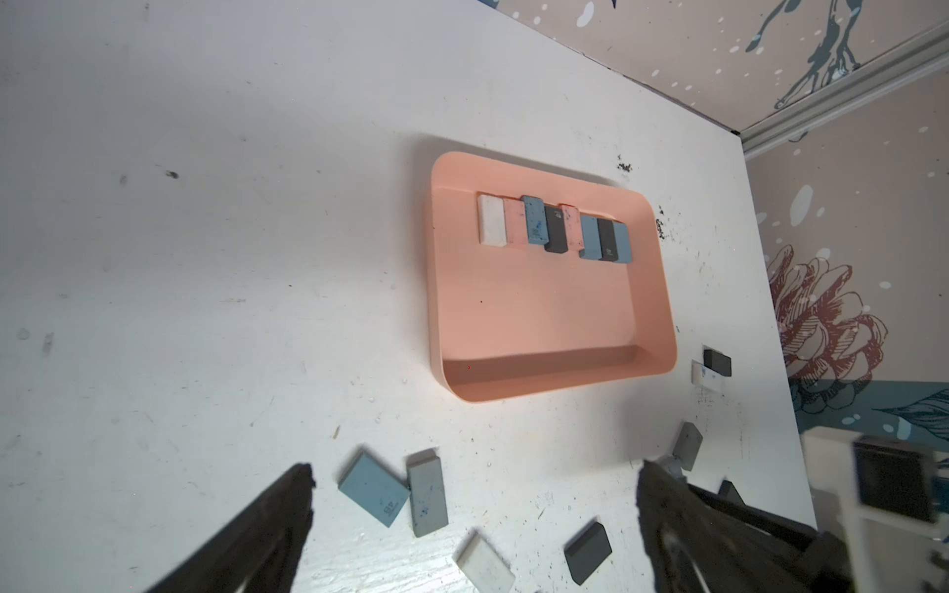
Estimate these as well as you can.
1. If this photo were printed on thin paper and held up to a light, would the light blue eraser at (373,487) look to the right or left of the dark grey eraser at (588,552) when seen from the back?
right
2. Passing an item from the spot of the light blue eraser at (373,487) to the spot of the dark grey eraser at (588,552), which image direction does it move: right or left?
right
